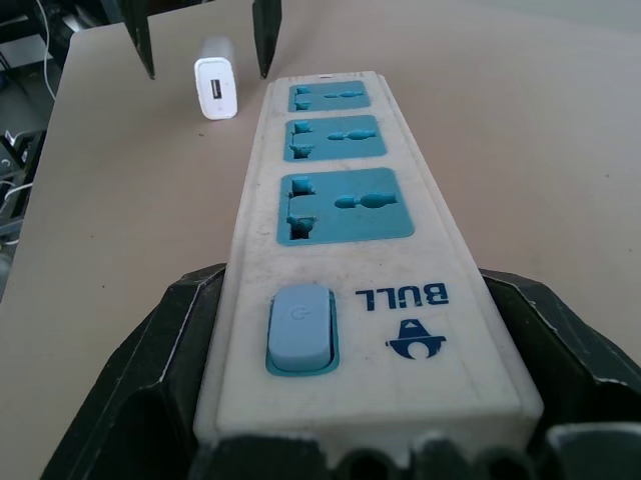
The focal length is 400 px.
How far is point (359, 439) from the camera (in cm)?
6.1
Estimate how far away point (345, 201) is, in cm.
10.5
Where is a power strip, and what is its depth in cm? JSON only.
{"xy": [362, 337], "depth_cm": 7.0}
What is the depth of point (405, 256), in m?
0.084
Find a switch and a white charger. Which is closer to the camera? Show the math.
Switch: at (298, 344), depth ≈ 6.6 cm
White charger: at (214, 64), depth ≈ 25.0 cm
Comparison: 6.6 < 25.0
Closer: switch
